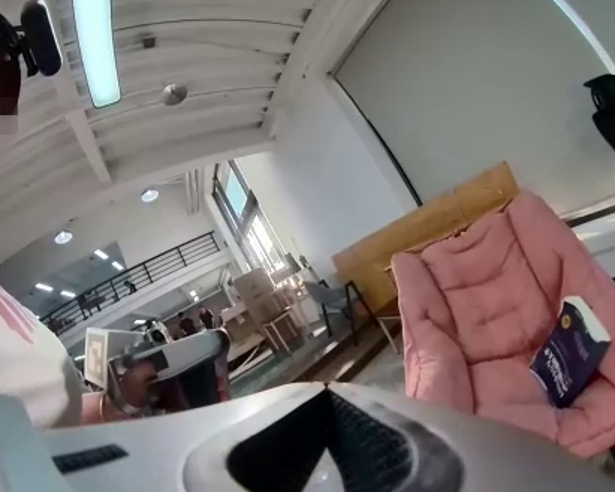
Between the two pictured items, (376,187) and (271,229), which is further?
(271,229)

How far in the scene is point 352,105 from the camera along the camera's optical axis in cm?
183.0

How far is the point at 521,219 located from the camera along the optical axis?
58.1 centimetres

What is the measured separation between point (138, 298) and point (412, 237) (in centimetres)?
508.8

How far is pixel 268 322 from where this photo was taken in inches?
98.12

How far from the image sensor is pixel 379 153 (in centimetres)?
175.4

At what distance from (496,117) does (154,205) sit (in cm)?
568.8

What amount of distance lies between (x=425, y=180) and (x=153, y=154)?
2.42m

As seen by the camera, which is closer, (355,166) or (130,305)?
(355,166)

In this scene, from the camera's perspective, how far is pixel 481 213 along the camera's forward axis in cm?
116.9

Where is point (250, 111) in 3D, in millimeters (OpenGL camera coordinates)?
(-622, 1462, -2275)

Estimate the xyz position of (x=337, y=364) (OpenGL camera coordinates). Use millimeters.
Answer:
(264, -1072, -1858)

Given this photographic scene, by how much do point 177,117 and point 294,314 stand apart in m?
2.36

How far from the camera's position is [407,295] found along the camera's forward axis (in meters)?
0.73

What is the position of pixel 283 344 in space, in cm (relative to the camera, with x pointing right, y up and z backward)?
(-28.2, -110.4, -237.6)

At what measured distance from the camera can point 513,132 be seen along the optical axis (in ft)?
3.33

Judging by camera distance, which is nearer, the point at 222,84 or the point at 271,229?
the point at 222,84

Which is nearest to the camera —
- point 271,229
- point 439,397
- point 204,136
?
point 439,397

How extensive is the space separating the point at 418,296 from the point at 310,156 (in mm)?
1940

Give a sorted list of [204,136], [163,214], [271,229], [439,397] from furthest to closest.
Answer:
[163,214], [271,229], [204,136], [439,397]

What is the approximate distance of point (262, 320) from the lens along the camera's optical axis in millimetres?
2501

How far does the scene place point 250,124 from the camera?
8.159 ft

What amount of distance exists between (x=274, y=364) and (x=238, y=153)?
2345mm
